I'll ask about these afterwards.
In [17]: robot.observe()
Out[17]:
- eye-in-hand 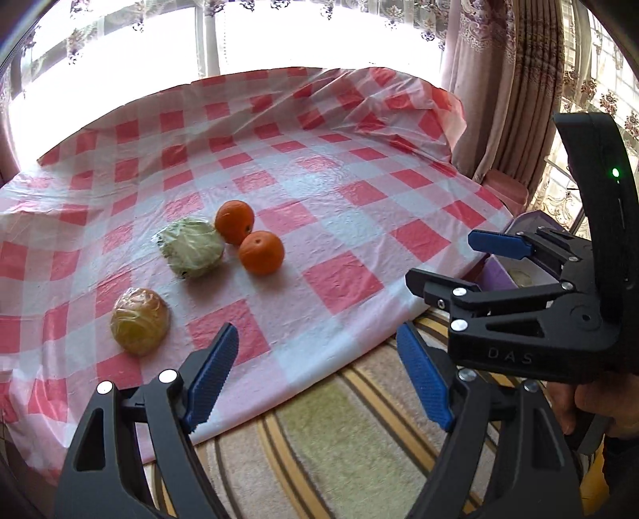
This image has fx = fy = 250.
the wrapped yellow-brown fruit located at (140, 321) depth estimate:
16 centimeters.
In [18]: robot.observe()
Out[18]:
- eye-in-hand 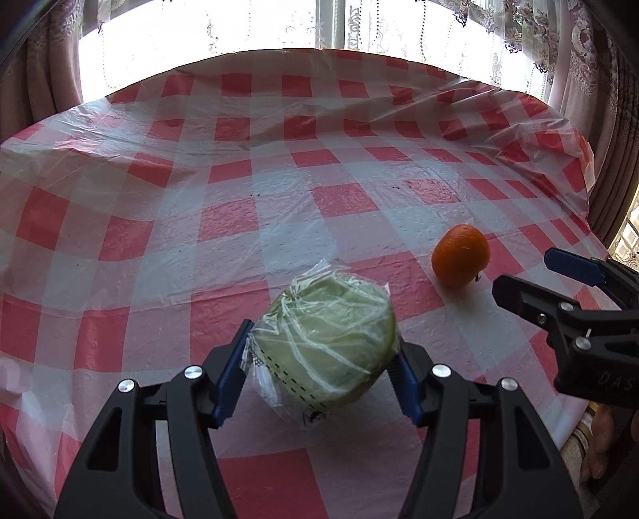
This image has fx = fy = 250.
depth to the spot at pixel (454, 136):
42 centimeters.
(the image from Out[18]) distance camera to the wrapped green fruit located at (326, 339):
9 centimeters.
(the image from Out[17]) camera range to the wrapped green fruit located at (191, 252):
20 centimeters.
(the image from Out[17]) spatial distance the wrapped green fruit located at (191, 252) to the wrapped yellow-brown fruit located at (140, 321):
8 centimeters.
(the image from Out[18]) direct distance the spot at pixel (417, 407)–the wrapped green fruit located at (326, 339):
4 centimeters.
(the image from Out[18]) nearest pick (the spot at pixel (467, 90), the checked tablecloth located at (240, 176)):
The checked tablecloth located at (240, 176).
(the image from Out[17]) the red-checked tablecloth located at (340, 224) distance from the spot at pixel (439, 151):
30 centimeters.
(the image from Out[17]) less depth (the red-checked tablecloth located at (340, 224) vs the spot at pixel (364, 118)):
The red-checked tablecloth located at (340, 224).
